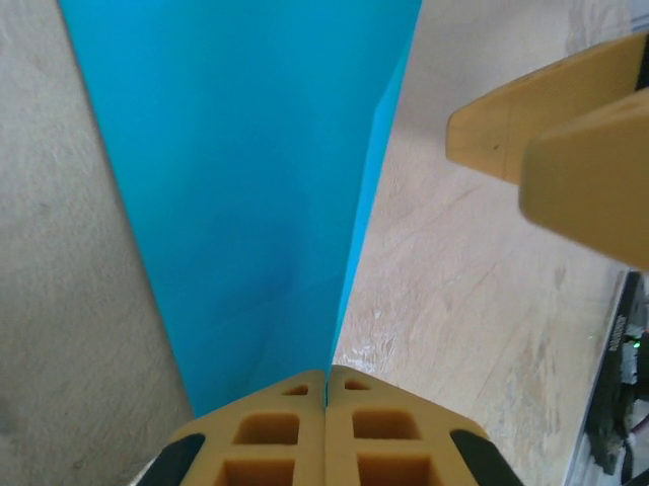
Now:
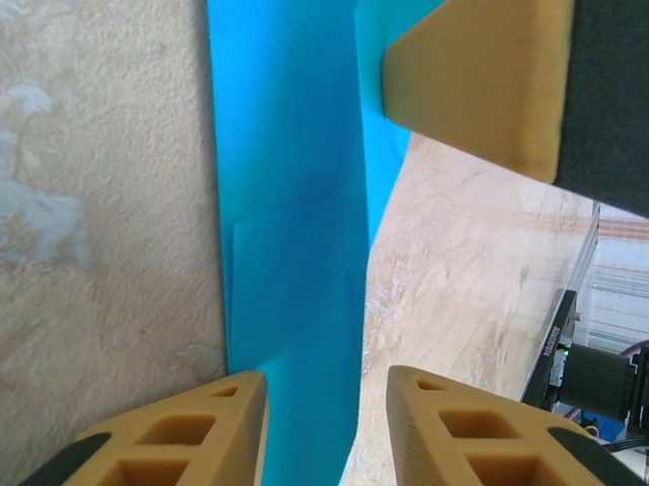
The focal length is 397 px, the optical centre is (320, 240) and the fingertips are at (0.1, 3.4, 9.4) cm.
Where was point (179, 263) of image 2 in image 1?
[106, 394]
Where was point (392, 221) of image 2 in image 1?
[360, 276]
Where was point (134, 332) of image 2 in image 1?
[67, 470]
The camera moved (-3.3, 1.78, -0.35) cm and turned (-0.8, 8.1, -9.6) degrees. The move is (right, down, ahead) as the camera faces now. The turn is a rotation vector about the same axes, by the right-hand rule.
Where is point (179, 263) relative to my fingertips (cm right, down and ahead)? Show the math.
Same point in image 1: (106, 394)
Lens distortion: small
Corrected for the turn = (106, 394) rotated by (0.8, -8.1, 9.6) degrees = (3, 356)
Parallax in x = 3 - 179 = -176 px
Pixels from centre = 3 - 320 = -317 px
Depth = (focal length * move right - pixels from centre * move ahead) / parallax = (397 * (-3.3) - (-317) * (-0.35)) / (-176) = (-1310.1 - 110.95) / (-176) = -1421.05 / (-176) = 8.1 cm
Right of the camera = (x - centre x) * depth / focal length = (179 - 320) * 8.1 / 397 = -2.9 cm
Down from the camera = (y - centre y) * depth / focal length = (263 - 240) * 8.1 / 397 = 0.5 cm
From the fingertips = (right, down, depth) - fingertips = (-2.9, 0.5, 8.1) - (0.1, 3.4, 9.4) = (-3.0, -2.9, -1.3) cm
Between the fingers? no
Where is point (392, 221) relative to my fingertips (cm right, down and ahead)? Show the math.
Same point in image 1: (360, 276)
Lens distortion: small
Corrected for the turn = (360, 276) rotated by (0.8, -8.1, 9.6) degrees = (298, 272)
Parallax in x = 298 - 392 = -94 px
Pixels from centre = 298 - 320 = -22 px
Depth = (focal length * move right - pixels from centre * move ahead) / parallax = (397 * (-3.3) - (-22) * (-0.35)) / (-94) = (-1310.1 - 7.7) / (-94) = -1317.8 / (-94) = 14.0 cm
Right of the camera = (x - centre x) * depth / focal length = (392 - 320) * 14.0 / 397 = 2.5 cm
Down from the camera = (y - centre y) * depth / focal length = (221 - 240) * 14.0 / 397 = -0.7 cm
From the fingertips = (right, down, depth) - fingertips = (2.5, -0.7, 14.0) - (0.1, 3.4, 9.4) = (2.4, -4.1, 4.6) cm
Between the fingers? no
